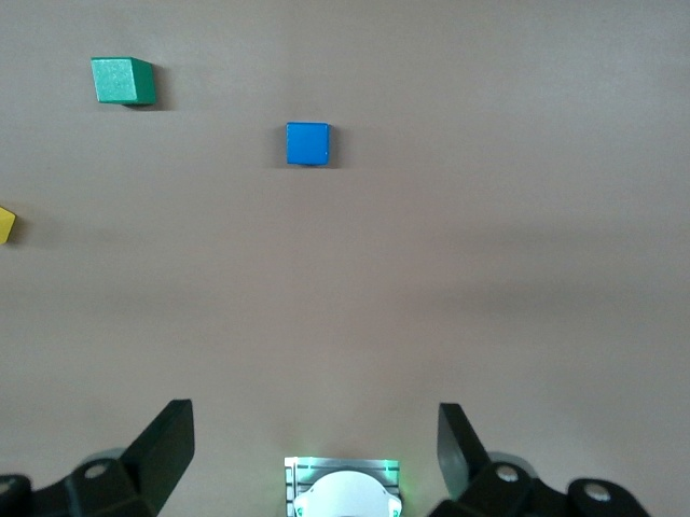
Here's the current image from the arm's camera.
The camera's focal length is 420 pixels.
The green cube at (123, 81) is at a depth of 489 mm.
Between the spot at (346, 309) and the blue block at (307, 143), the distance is 251 mm.
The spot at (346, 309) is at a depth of 628 mm.
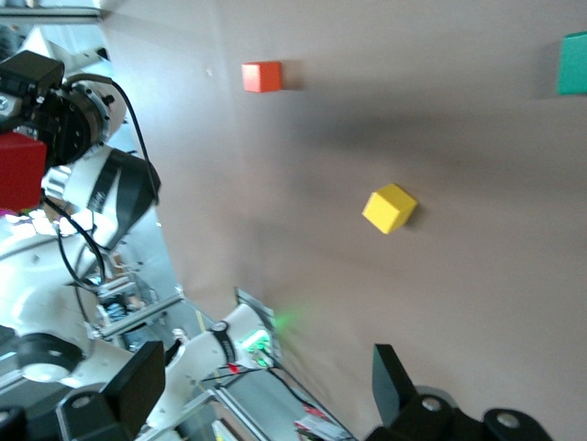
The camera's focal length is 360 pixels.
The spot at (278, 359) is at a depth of 1107 mm.
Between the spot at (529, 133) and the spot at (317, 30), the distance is 349 mm.
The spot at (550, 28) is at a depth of 347 mm.
